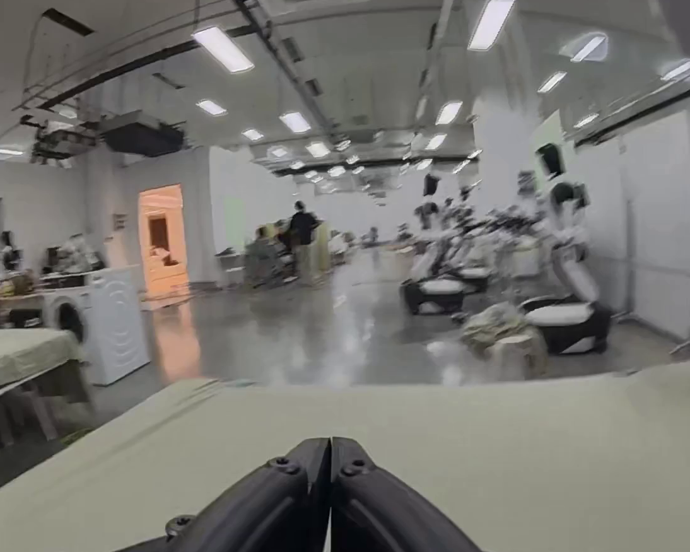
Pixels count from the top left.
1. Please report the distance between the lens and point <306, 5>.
2.92 metres.
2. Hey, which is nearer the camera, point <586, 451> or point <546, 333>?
Point <586, 451>.
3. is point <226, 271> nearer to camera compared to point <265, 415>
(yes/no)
No.
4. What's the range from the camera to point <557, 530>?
0.40 metres.
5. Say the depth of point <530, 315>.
2.44 metres.
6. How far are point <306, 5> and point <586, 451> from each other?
3.95 metres.
